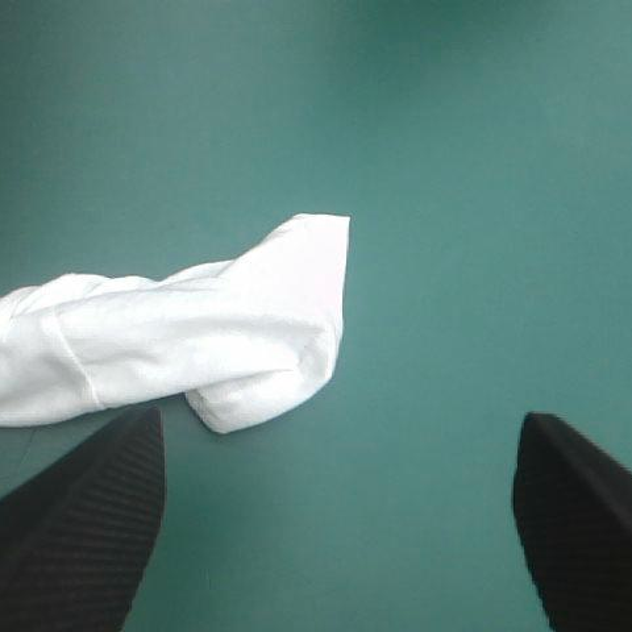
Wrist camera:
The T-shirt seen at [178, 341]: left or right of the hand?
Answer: Left.
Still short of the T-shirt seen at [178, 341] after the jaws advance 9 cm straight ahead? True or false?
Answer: True.
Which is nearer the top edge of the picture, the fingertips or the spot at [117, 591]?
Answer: The fingertips.
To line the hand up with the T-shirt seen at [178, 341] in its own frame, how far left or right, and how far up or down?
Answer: Left 7.8 cm; down 6.3 cm.
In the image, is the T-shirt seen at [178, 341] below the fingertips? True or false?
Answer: False.
